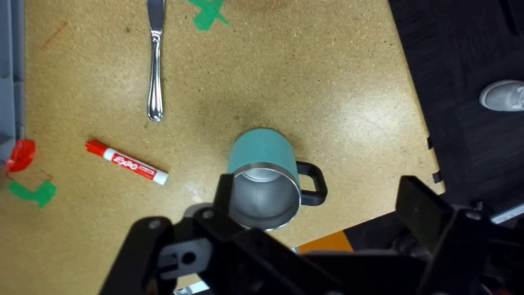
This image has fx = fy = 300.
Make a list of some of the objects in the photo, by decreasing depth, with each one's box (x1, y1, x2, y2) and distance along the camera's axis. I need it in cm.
- gray shoe: [480, 80, 524, 111]; 113.4 cm
- green tape: [9, 181, 56, 208]; 50.0 cm
- red Expo marker: [86, 141, 168, 185]; 44.1 cm
- teal metal mug: [227, 129, 328, 231]; 42.9 cm
- silver butter knife: [147, 0, 165, 122]; 38.4 cm

